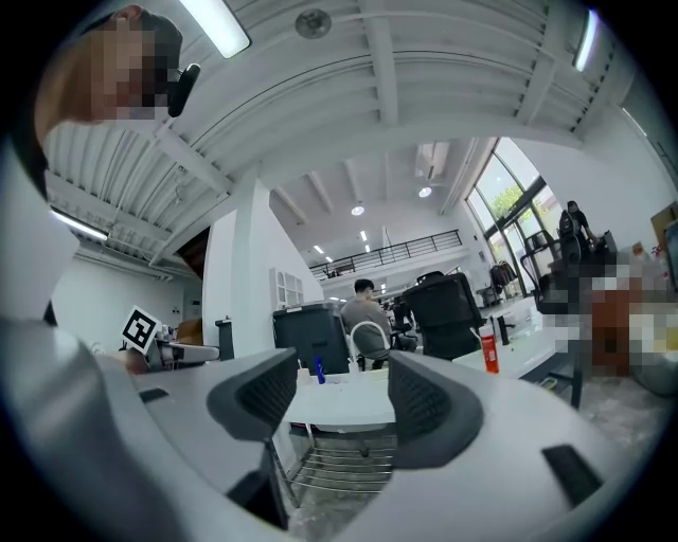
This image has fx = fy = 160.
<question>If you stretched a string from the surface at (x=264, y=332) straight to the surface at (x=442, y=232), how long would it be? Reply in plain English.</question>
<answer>Just about 7.47 meters.</answer>
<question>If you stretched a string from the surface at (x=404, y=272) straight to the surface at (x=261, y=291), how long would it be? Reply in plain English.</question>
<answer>Just about 6.01 meters.</answer>
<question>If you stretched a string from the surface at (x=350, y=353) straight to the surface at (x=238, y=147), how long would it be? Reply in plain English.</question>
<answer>Just about 2.36 meters.</answer>
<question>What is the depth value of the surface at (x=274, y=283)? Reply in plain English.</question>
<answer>It's 2.46 meters away.</answer>
